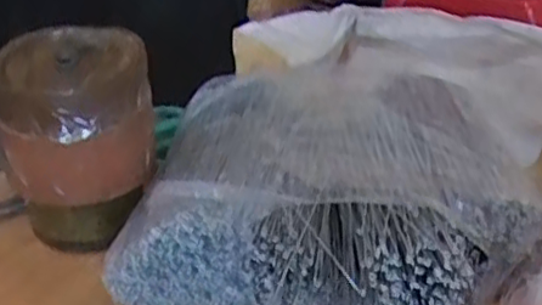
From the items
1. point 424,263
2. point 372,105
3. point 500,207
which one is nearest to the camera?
point 424,263

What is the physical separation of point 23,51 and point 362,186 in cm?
20.5

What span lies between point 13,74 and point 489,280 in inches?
10.66

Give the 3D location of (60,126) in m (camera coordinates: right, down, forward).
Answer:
(-0.109, -0.013, 0.391)

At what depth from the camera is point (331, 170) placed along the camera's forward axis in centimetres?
38.8

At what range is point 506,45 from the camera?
1.971 ft

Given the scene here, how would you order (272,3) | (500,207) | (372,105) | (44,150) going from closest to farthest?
(500,207) < (44,150) < (372,105) < (272,3)

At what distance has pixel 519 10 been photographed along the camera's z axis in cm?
147.9

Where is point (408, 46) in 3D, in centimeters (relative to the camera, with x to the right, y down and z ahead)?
(11.9, -9.1, 64.9)

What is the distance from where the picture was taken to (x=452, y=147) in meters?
0.403

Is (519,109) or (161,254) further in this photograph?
(519,109)

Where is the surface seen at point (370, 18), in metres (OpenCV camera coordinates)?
(0.088, -0.119, 0.673)

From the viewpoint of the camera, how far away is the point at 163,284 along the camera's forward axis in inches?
14.46

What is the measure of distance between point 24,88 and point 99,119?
0.044 meters

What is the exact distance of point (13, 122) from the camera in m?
0.397

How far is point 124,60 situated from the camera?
1.410 ft

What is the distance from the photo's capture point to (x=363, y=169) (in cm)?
38.8

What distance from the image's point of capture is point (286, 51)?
59.2 cm

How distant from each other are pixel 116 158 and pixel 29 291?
0.086 metres

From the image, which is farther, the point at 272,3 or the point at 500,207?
the point at 272,3

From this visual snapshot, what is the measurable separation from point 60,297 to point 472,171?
22.7 cm

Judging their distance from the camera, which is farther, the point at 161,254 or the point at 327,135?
the point at 327,135

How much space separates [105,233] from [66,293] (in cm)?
4.5
